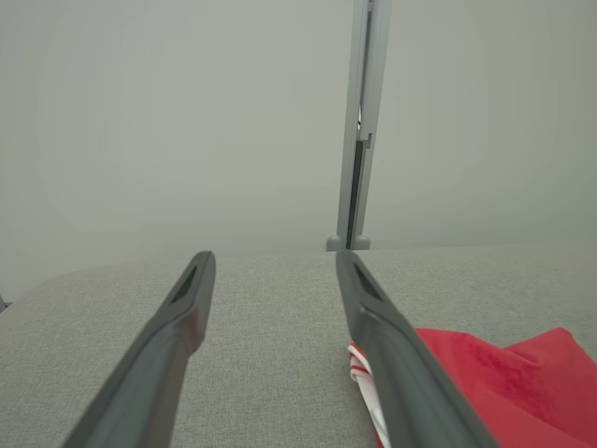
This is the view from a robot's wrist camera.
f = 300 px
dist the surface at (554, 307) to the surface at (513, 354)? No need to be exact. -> 172mm.
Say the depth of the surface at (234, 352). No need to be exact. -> 287mm.
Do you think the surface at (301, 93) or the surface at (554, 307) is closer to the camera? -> The surface at (554, 307).
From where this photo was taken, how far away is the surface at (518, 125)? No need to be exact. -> 743mm.
